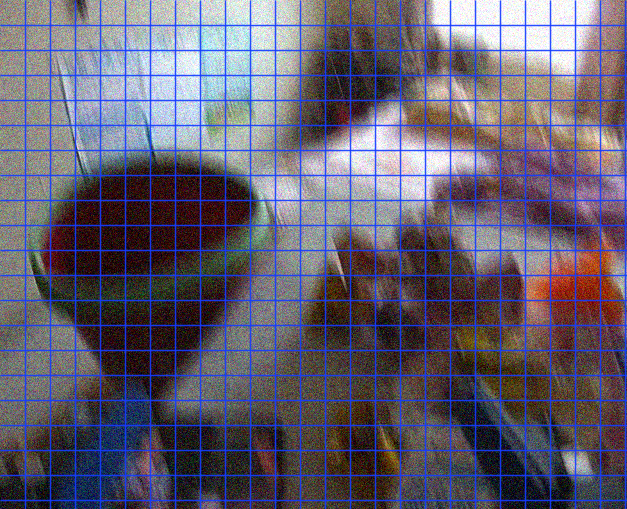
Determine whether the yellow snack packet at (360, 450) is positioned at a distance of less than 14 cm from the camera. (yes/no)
no
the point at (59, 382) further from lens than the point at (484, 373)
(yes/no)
yes
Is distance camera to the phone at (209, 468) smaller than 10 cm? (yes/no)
no
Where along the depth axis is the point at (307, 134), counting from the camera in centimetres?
285.5 cm
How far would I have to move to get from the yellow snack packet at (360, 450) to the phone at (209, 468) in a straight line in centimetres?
9.3 cm
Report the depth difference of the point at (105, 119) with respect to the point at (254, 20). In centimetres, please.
-54.5 cm
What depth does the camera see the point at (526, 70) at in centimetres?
220.5 cm
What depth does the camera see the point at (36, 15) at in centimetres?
86.4 cm
